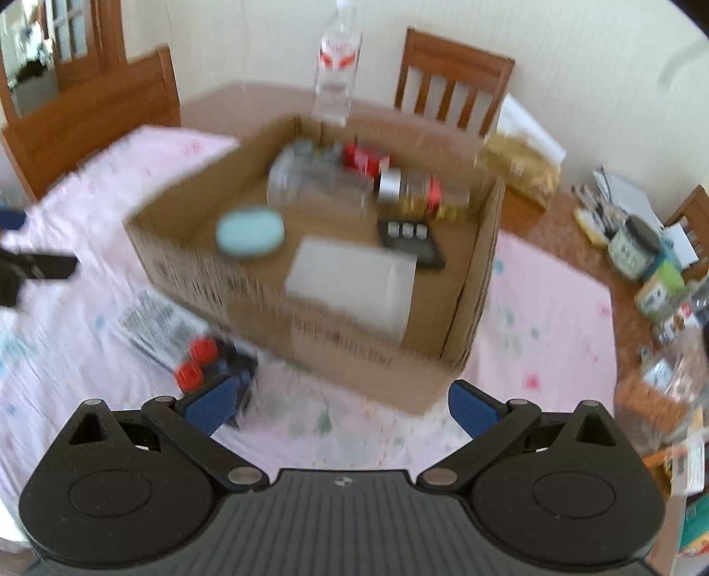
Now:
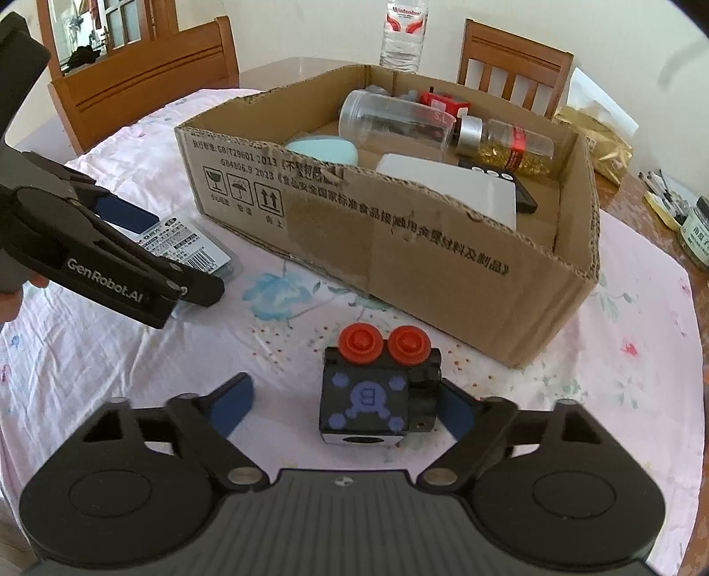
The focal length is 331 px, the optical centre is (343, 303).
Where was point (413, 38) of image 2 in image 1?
[345, 73]
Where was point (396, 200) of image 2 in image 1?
[304, 313]
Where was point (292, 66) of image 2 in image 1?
[231, 95]
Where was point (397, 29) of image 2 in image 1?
[329, 65]
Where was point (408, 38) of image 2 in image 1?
[340, 74]
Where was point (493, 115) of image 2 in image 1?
[414, 162]
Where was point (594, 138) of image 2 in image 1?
[521, 164]
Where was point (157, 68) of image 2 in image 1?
[101, 106]
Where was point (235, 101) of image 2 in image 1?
[173, 190]
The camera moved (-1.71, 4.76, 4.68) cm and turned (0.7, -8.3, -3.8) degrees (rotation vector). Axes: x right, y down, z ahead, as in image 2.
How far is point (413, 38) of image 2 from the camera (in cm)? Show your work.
Same point in image 1: (345, 73)
Lens distortion: too large to triangulate
Estimated depth: about 35.0 cm
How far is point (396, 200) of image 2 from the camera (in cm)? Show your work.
Same point in image 1: (304, 313)
Lens distortion: small
Without the rotation = (304, 313) rotated by (-0.7, 8.3, 3.8) degrees = (351, 316)
Disparity in y = 316 - 200 = 116 px
Pixels from centre = 316 - 303 = 13 px
Depth = (focal length * move down - pixels from centre * move ahead) / disparity = (331 * 4.76 - 13 * 4.68) / 116 = (1575.56 - 60.84) / 116 = 1514.72 / 116 = 13.1 cm
